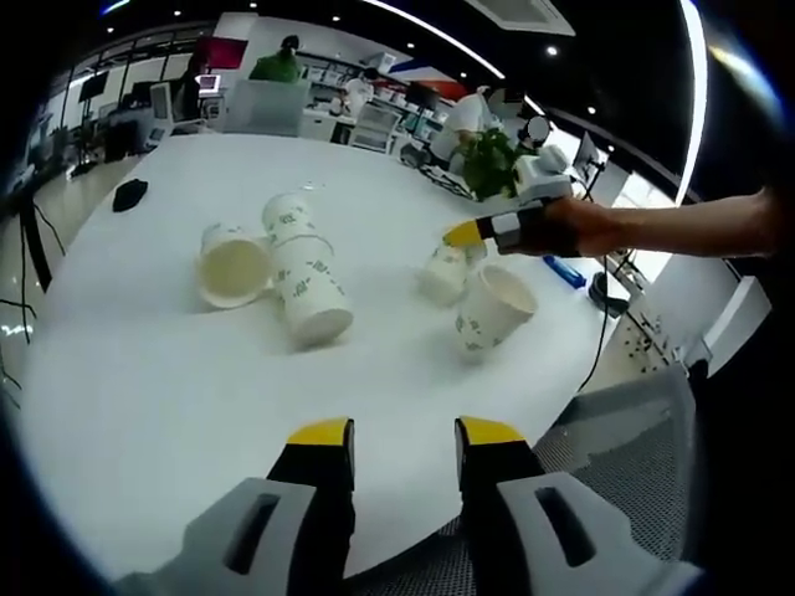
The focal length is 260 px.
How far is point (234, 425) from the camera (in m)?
0.149
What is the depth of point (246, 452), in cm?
13.9
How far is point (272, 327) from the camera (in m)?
0.231
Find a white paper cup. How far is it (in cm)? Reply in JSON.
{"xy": [498, 304], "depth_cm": 23.6}
